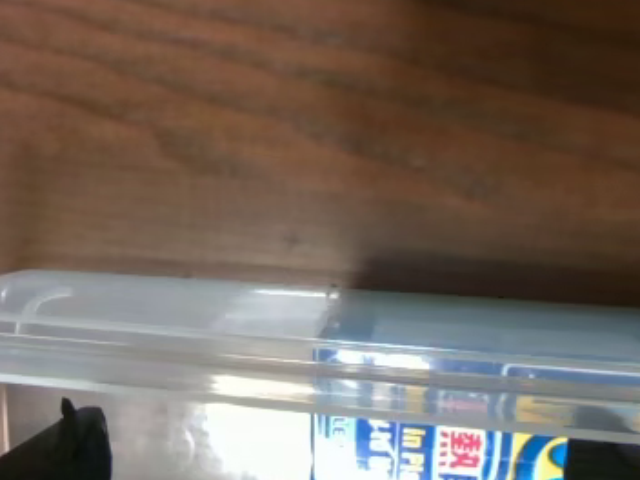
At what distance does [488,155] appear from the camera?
0.563 feet

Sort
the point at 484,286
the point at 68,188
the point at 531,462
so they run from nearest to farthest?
1. the point at 531,462
2. the point at 484,286
3. the point at 68,188

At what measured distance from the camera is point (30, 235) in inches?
7.97

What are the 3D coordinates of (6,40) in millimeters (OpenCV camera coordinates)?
(-102, -65, 194)

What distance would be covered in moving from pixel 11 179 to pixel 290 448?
130mm

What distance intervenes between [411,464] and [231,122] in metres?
0.114

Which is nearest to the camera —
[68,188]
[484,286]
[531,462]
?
[531,462]

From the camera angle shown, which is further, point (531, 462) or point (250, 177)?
point (250, 177)

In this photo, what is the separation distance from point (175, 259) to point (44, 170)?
0.054 metres

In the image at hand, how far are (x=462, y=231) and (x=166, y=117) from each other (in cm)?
9.9

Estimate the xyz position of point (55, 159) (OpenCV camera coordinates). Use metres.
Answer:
(-0.087, -0.027, 0.197)

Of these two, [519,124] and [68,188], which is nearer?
[519,124]

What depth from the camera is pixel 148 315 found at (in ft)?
0.598

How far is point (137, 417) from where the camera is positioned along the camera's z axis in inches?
8.05

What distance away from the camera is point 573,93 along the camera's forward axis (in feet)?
0.541

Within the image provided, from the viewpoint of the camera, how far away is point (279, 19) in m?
0.177

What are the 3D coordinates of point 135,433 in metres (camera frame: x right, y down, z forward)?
(-0.064, 0.067, 0.205)

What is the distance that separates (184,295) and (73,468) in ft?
0.354

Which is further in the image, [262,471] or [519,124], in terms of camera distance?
[262,471]

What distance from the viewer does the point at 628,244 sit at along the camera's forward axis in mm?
168

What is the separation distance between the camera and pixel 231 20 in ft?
0.590

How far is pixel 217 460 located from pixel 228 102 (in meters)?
0.119

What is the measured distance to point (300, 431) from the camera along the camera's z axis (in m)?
0.194
